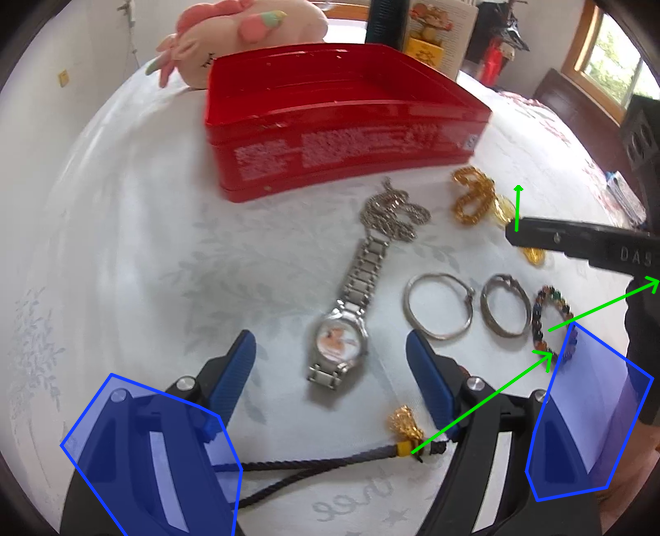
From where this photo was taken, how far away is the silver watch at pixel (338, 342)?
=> Around 13.3 centimeters.
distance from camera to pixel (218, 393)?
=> 7.0 centimeters or so.
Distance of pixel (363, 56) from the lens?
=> The depth is 27.5 centimeters.
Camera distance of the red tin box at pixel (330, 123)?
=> The red tin box at pixel (330, 123) sits about 14.5 centimeters away.
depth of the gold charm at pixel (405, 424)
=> It's 11.4 centimeters away.
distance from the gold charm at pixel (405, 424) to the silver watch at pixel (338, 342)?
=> Around 6.0 centimeters, point to point.
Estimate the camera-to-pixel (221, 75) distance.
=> 23.2 centimeters, roughly.
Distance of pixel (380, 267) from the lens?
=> Close to 15.9 centimeters.
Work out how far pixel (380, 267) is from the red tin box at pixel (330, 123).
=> It comes to 10.0 centimeters.
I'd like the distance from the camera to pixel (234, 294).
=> 14.5 centimeters.
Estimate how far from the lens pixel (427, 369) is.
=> About 8.9 centimeters from the camera.
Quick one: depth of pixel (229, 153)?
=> Roughly 13.8 centimeters from the viewpoint.
